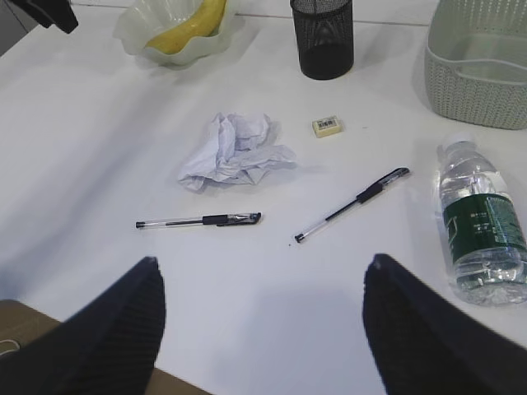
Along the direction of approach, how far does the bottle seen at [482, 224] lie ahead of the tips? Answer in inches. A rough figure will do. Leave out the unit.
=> 8
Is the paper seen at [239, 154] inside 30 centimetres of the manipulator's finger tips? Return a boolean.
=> false
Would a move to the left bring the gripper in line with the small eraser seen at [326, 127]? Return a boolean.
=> false
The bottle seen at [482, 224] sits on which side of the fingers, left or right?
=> right
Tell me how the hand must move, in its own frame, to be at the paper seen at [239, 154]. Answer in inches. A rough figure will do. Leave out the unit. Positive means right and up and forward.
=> -1, -4, 14
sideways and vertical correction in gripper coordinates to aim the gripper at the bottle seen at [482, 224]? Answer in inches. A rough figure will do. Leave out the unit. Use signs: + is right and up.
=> 7, -4
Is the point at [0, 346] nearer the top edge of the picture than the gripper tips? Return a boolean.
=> false
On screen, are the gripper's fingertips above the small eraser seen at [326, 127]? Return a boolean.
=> false
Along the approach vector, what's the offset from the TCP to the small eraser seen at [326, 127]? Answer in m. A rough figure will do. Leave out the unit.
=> 0.40
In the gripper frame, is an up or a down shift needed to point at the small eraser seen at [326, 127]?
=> down
